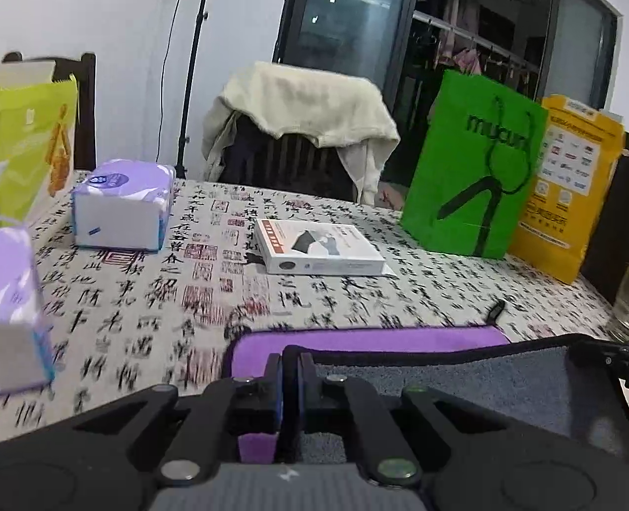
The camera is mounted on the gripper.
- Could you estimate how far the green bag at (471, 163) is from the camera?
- The green bag at (471, 163) has a depth from the camera of 19.3 inches.
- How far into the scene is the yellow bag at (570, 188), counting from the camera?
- Seen from the camera, the yellow bag at (570, 188) lies at a depth of 20.2 inches.
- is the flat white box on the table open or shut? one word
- Shut
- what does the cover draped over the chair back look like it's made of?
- It looks like soft fabric, something like a towel or blanket.
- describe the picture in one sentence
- A gripper's dark jaws point at a table with a character-print cloth, holding a flat white box, purple-and-white packs, purple and grey pouches, and green and yellow bags, with a draped chair behind.
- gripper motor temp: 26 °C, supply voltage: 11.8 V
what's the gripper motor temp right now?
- The gripper motor is at 26 °C.
